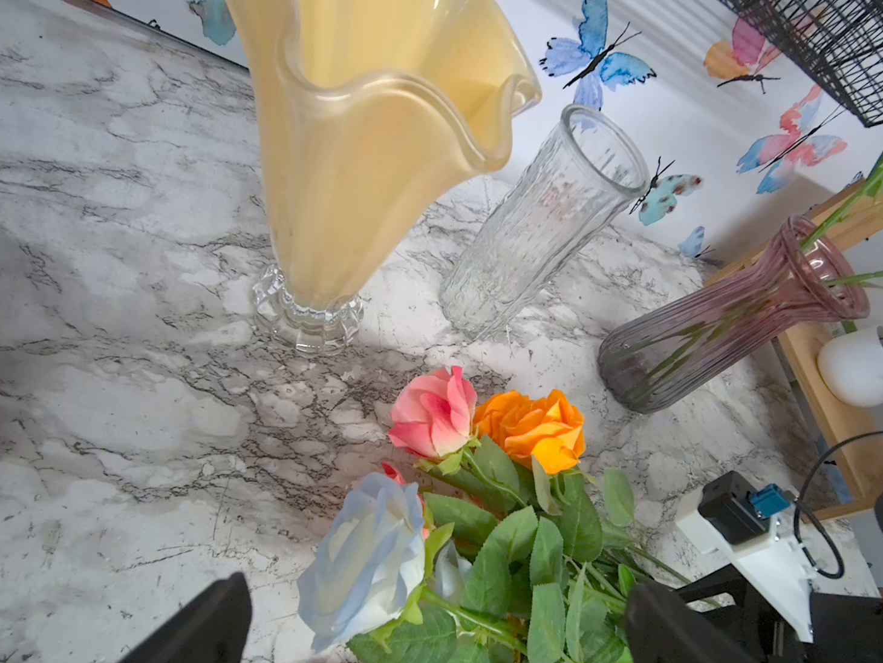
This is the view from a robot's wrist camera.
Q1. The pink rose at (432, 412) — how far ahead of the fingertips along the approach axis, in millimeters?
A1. 157 mm

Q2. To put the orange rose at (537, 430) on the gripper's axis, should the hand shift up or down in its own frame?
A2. Down

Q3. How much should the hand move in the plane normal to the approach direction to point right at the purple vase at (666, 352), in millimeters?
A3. 232 mm right; 81 mm down

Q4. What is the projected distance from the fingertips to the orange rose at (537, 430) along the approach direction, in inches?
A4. 7 in

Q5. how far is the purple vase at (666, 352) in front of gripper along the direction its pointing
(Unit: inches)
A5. 12 in

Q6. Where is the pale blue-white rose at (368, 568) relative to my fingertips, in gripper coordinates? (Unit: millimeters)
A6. 30 mm left; 65 mm down; 60 mm forward

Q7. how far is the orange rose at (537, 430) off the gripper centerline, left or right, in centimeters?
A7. 7 cm right

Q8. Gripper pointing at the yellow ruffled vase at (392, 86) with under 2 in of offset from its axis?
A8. No

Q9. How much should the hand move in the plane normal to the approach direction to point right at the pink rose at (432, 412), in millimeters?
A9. 2 mm left; 51 mm down

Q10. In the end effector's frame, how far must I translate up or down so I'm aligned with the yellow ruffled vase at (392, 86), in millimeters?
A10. 107 mm up

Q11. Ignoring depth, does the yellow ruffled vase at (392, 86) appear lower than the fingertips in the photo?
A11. No

